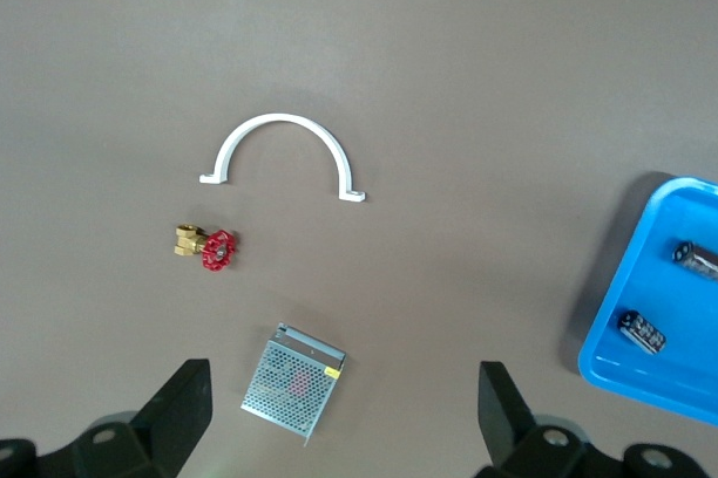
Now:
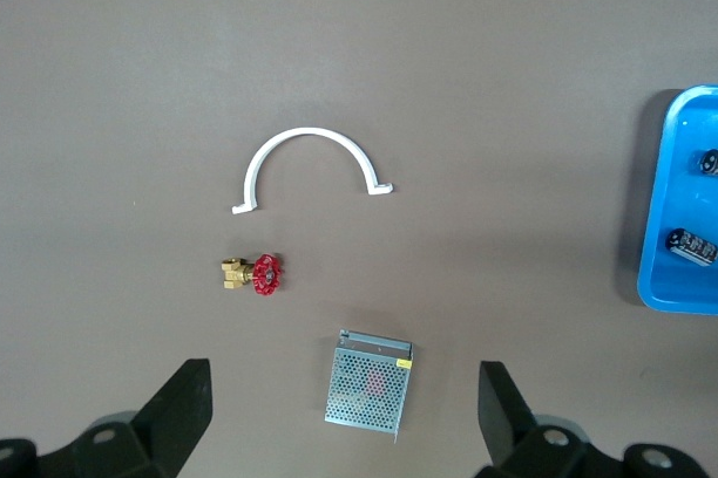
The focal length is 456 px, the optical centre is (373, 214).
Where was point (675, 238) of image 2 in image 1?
[627, 319]
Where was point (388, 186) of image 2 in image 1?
[361, 195]
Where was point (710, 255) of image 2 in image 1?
[656, 345]
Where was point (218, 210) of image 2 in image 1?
[187, 174]
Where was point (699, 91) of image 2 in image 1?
[690, 183]
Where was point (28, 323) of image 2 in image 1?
out of view
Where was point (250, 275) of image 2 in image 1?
[202, 247]
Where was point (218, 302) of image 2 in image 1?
[165, 266]
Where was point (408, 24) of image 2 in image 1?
[422, 38]
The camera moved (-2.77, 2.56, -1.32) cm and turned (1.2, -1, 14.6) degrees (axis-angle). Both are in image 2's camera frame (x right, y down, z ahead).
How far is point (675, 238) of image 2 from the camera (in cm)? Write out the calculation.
Match in image 1: (627, 319)
Lens distortion: small
Without the rotation = (627, 319) rotated by (-1.2, 1, -14.6) degrees = (658, 261)
Parallax in y = 261 - 238 = 23 px
Pixels from centre = 261 - 214 = 47 px
Depth = (focal length * move down - pixels from centre * move ahead) / parallax = (456 * 2.56 - 47 * (-1.32)) / 23 = (1167.36 - (-62.04)) / 23 = 1229.4 / 23 = 53.5 cm
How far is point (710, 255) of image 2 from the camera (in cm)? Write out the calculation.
Match in image 1: (656, 345)
Lens distortion: small
Without the rotation = (656, 345) rotated by (-1.2, 1, -14.6) degrees = (694, 279)
Parallax in y = 279 - 255 = 24 px
Pixels from centre = 279 - 214 = 65 px
Depth = (focal length * move down - pixels from centre * move ahead) / parallax = (456 * 2.56 - 65 * (-1.32)) / 24 = (1167.36 - (-85.8)) / 24 = 1253.16 / 24 = 52.2 cm
